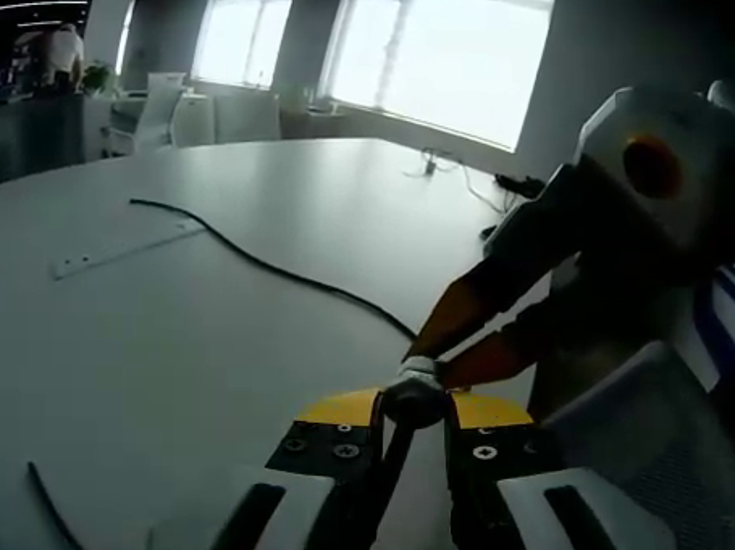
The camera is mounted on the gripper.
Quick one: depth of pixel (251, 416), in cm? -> From the viewpoint of this photo, pixel (251, 416) is 28.5 cm away.
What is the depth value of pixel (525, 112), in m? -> The depth of pixel (525, 112) is 1.981 m.
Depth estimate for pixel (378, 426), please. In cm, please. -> The range from the camera to pixel (378, 426) is 9.5 cm.
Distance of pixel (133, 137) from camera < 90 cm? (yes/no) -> no
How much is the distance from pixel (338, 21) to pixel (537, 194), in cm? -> distance from pixel (338, 21) to pixel (537, 194) is roughly 247.2 cm
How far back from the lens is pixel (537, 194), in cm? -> Looking through the camera, pixel (537, 194) is about 153.2 cm away.
